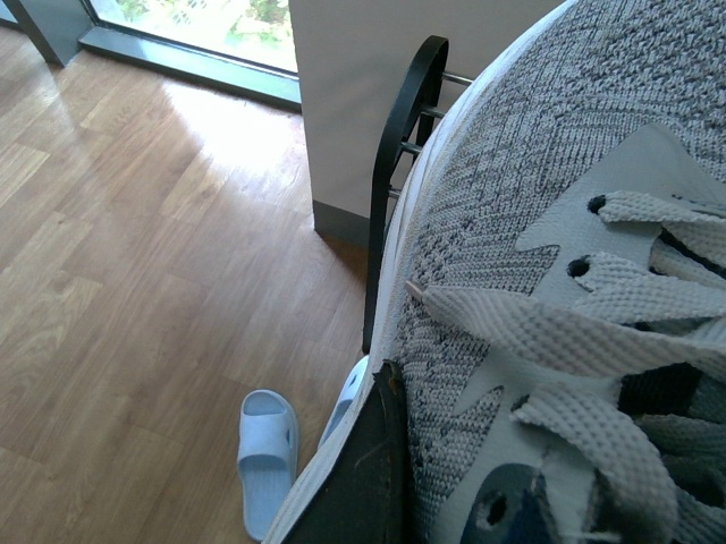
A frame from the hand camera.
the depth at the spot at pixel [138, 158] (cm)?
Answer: 98.5 centimeters
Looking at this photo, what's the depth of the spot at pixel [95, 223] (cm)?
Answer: 90.5 centimeters
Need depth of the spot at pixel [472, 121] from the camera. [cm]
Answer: 11.6 centimeters
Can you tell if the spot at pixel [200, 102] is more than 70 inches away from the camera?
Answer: no
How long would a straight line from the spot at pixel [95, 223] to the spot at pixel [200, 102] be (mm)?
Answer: 377 millimeters
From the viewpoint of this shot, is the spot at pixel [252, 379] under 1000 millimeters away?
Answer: yes
